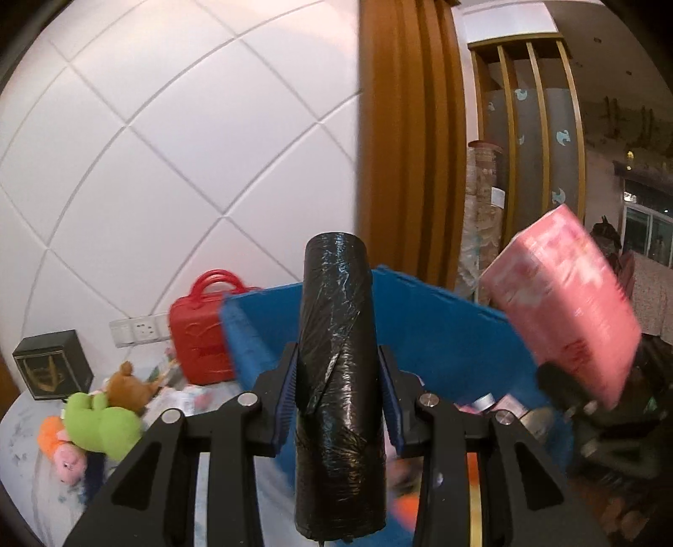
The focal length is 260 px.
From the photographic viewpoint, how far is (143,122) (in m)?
0.432

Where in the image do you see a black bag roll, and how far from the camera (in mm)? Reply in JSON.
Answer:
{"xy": [338, 378], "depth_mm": 98}

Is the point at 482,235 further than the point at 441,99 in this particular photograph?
Yes

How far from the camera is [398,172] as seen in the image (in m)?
0.762

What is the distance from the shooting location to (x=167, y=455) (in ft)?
0.156

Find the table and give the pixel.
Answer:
[25,463]

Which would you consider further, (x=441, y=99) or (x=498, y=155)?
(x=498, y=155)

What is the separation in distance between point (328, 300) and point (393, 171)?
2.470 ft

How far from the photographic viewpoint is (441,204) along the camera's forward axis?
2.804 feet

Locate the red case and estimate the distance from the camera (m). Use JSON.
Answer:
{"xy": [202, 336], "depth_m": 0.545}

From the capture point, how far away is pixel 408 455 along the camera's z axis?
65 mm

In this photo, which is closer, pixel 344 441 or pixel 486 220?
pixel 344 441

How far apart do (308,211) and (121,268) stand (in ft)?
1.904

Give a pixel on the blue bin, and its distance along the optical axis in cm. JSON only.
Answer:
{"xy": [442, 328], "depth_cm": 49.3}

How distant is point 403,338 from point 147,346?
721 mm

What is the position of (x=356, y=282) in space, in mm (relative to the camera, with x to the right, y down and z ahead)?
(10, -1, 132)

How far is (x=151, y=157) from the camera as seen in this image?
483 mm

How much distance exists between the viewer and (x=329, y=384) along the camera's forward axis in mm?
97

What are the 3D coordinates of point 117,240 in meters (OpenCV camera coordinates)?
(-0.577, -0.115, 0.496)

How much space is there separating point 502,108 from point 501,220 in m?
0.690

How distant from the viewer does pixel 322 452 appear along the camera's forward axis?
3.20 inches
